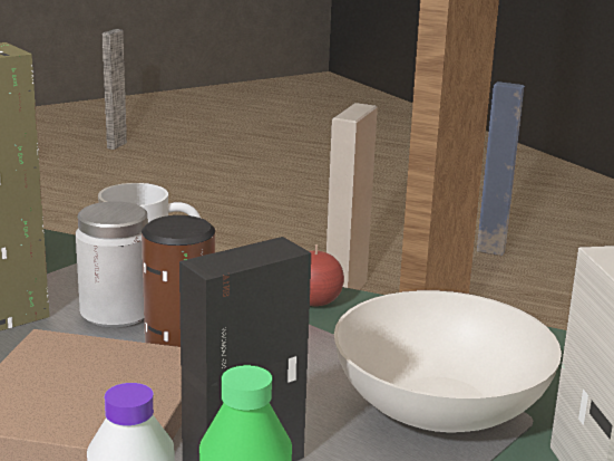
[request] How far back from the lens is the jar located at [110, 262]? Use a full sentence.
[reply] The jar located at [110, 262] lies at roughly 38.9 in from the camera.
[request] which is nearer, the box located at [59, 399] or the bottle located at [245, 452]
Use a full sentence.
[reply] Of the bottle located at [245, 452] and the box located at [59, 399], the one nearer the lens is the bottle.
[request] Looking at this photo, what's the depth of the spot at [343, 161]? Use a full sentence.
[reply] Along the camera's viewing axis, the spot at [343, 161] is 100.5 in out.
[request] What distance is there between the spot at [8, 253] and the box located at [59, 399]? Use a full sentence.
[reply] The spot at [8, 253] and the box located at [59, 399] are 7.7 in apart.
